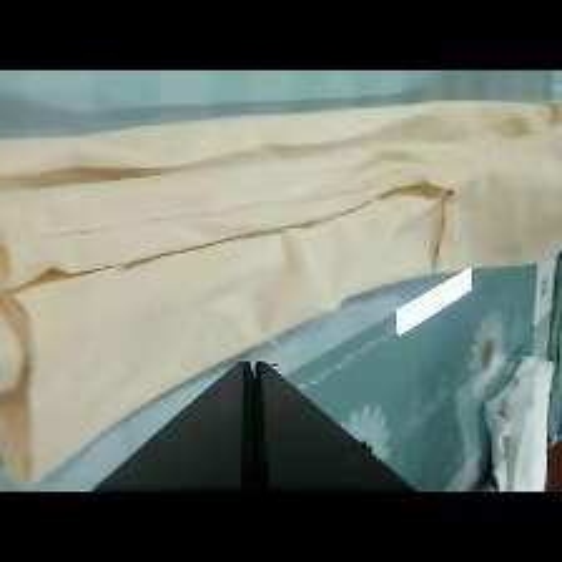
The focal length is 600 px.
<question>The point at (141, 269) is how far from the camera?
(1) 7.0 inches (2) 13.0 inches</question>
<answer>2</answer>
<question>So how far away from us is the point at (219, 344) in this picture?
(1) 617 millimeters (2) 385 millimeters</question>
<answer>2</answer>
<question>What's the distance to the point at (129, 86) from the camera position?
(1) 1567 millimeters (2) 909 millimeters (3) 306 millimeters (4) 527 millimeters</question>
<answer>3</answer>
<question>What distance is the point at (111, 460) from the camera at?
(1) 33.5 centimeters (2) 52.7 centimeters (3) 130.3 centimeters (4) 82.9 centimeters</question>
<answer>1</answer>
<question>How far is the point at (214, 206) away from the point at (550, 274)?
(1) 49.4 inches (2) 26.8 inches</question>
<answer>2</answer>
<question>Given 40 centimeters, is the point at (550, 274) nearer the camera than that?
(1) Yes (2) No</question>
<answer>2</answer>
